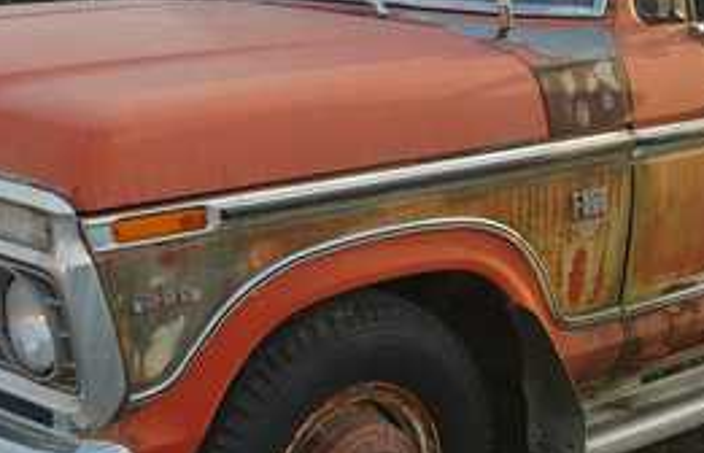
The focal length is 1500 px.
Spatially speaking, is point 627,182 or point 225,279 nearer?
point 225,279

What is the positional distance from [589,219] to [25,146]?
1.44 m

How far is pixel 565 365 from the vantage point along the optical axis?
3.66m

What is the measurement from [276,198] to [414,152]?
39 centimetres

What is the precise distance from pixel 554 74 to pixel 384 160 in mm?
582

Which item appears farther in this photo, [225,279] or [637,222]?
[637,222]

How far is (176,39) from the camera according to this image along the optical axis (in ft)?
11.5

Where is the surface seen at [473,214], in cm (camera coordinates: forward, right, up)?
(335, 27, 3)

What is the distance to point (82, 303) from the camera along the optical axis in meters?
2.73

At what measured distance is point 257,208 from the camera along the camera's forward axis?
295cm

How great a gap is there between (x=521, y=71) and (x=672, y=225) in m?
0.65

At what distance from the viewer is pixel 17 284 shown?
112 inches

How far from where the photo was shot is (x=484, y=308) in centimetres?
367

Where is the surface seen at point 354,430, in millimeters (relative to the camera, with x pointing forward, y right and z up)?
(3310, 6, -449)

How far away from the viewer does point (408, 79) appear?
3282 mm

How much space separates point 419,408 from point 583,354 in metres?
0.50

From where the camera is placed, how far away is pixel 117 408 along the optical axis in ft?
9.33

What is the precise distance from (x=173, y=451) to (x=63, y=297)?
0.41m

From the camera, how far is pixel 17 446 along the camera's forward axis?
114 inches

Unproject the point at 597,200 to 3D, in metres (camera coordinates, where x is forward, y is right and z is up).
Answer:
(3.62, 0.59, 0.06)

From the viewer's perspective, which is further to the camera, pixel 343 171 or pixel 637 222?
pixel 637 222
